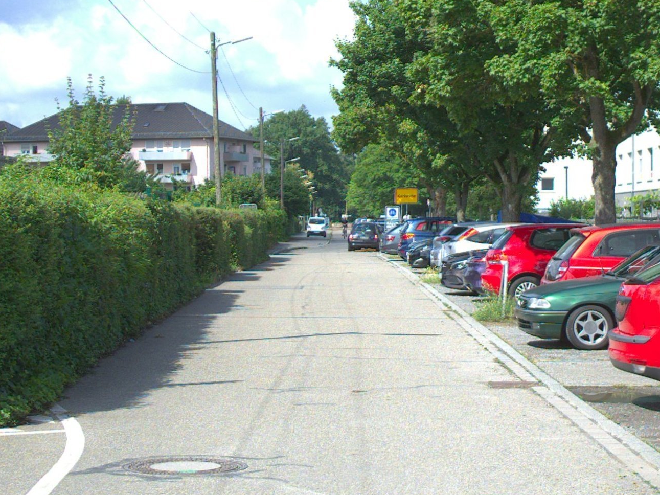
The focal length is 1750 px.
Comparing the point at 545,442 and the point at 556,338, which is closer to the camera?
the point at 545,442

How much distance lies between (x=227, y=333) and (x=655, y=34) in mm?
7176

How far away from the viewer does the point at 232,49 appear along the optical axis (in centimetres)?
5698

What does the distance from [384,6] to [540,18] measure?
1952 cm

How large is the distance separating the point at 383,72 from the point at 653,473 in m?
32.1

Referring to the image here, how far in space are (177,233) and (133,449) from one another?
53.9 ft

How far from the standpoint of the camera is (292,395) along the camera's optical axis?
51.6ft

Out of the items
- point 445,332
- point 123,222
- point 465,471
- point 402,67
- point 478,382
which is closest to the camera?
point 465,471

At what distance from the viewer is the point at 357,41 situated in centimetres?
4434

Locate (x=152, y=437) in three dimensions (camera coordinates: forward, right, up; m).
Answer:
(12.57, -1.27, -1.35)

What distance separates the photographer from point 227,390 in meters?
16.0

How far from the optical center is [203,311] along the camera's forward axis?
28414 millimetres

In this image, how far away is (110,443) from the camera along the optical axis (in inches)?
481

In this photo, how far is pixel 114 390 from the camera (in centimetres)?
1586

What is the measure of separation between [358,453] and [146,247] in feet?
38.5

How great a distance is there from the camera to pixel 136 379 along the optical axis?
17.1 metres

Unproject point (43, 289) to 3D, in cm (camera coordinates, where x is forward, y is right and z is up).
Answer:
(1490, -243, -35)

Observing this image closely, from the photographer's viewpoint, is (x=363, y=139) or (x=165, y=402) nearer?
(x=165, y=402)

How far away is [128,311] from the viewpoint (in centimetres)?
2064

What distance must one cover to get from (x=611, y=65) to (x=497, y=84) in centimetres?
303

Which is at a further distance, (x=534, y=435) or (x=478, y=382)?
(x=478, y=382)

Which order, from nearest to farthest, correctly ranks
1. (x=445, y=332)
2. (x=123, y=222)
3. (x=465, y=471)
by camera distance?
(x=465, y=471)
(x=123, y=222)
(x=445, y=332)

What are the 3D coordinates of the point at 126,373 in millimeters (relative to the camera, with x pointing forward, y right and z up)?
(17667, -2056, -1256)
